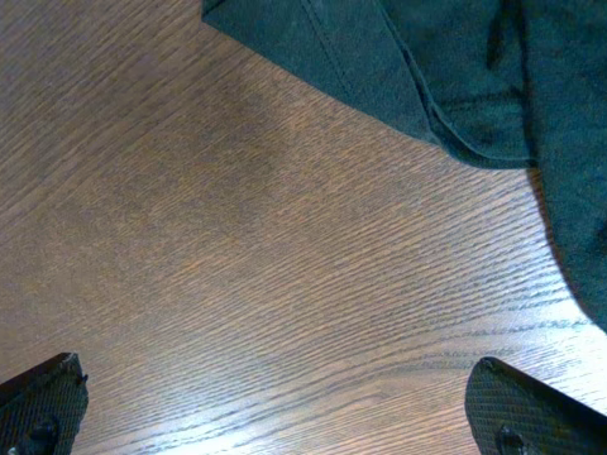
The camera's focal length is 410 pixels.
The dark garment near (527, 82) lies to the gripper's right.
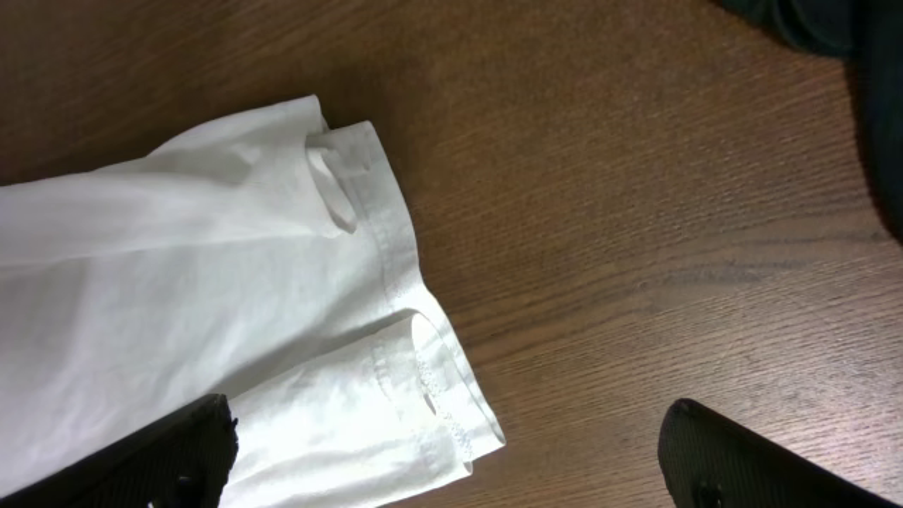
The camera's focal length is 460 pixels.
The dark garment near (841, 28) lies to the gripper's right.
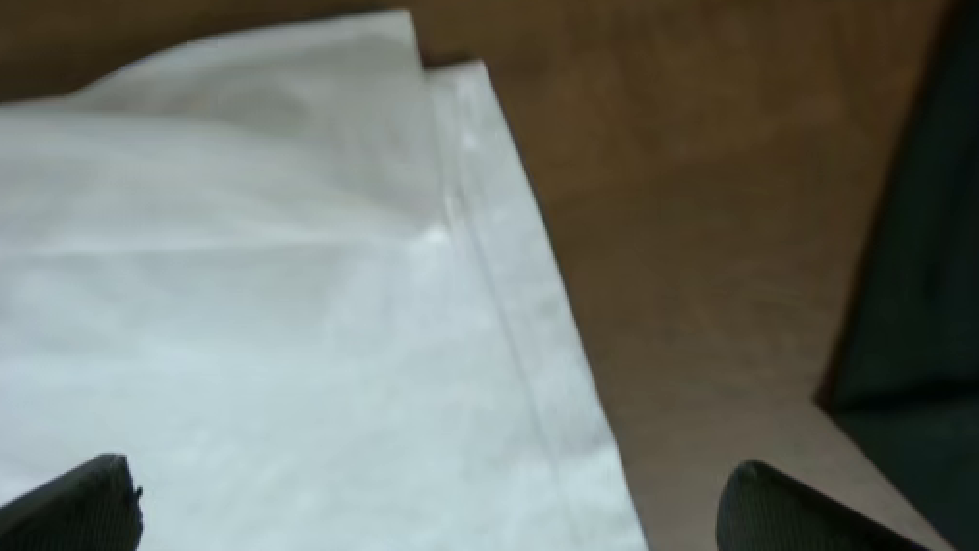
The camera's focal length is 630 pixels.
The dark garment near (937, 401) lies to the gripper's right.
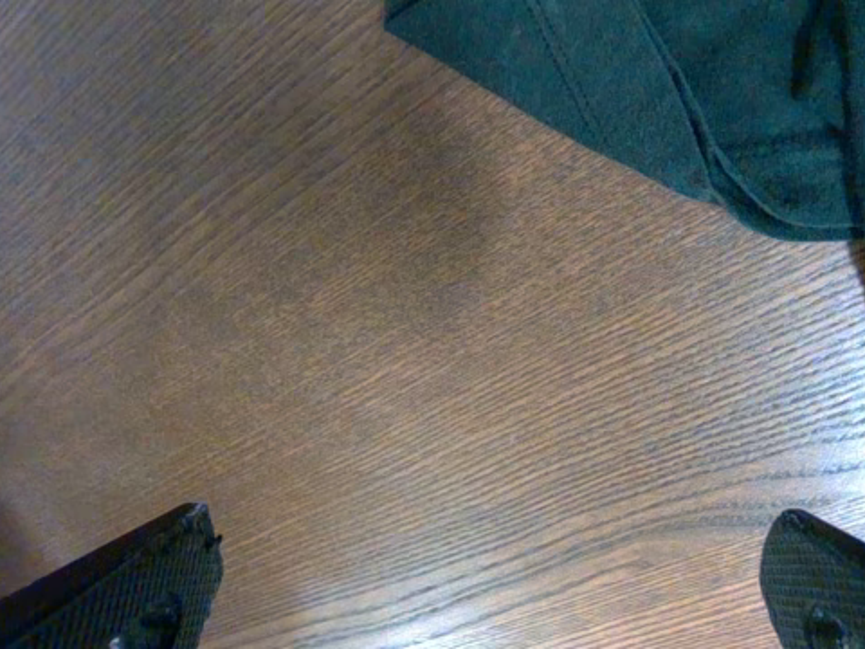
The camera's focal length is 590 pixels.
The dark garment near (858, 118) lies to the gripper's right.
